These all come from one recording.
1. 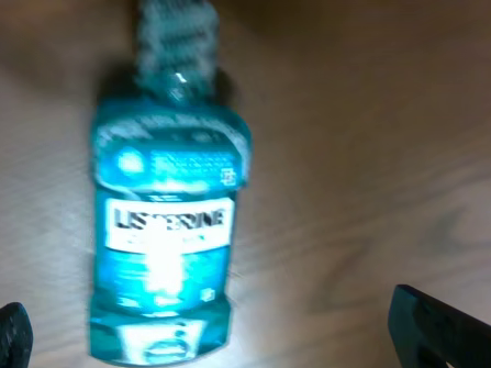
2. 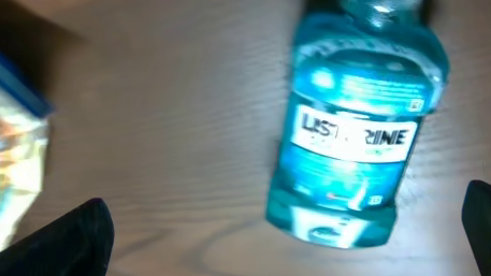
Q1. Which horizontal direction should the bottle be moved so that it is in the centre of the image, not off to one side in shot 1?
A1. Right.

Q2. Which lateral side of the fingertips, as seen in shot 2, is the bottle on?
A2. Right.

